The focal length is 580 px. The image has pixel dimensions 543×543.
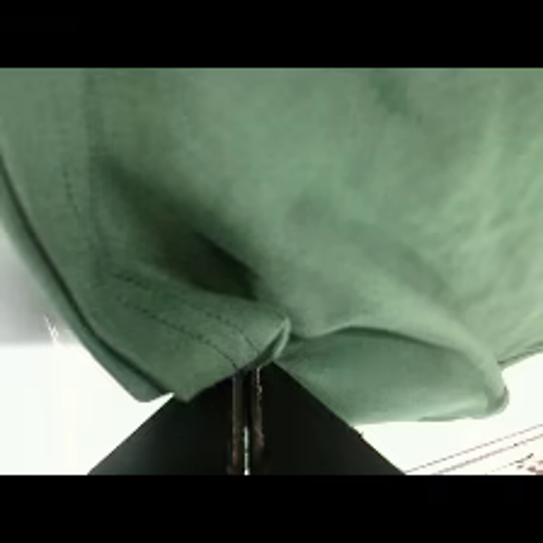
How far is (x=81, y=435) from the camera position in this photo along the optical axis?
17.5 centimetres

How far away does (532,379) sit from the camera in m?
0.358

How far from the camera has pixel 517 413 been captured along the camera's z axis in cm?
38.6

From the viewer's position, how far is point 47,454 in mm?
173

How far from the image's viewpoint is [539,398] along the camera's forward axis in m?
0.390

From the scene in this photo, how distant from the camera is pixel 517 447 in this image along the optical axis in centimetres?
40.7

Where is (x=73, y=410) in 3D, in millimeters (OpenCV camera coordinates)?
(-51, 37, 166)

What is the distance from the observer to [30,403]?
0.514 feet

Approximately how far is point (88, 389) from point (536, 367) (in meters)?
0.285

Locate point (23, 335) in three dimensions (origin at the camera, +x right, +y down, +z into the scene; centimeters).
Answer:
(-5.6, 1.3, 14.2)

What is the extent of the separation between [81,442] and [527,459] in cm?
34.7

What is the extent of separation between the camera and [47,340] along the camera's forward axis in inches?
5.76

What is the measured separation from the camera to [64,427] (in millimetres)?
169

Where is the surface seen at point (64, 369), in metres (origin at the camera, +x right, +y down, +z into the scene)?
(-0.050, 0.024, 0.155)
